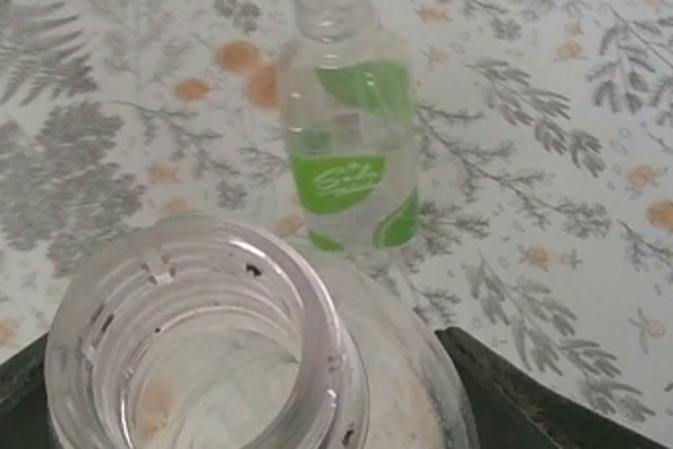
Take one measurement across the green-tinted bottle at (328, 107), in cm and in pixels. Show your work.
True size: about 5.5 cm
Opposite edges: (282, 114), (413, 96)
Size in pixels = sqrt((413 - 282)^2 + (114 - 96)^2) = 132 px
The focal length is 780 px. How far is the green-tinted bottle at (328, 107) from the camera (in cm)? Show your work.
Distance = focal length * true size / size in pixels = 780 * 5.5 / 132 = 32.5 cm
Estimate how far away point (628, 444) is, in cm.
8.8
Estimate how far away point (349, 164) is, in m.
0.327
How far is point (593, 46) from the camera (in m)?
0.463
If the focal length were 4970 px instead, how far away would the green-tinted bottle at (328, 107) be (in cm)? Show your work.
Distance = focal length * true size / size in pixels = 4970 * 5.5 / 132 = 207.1 cm
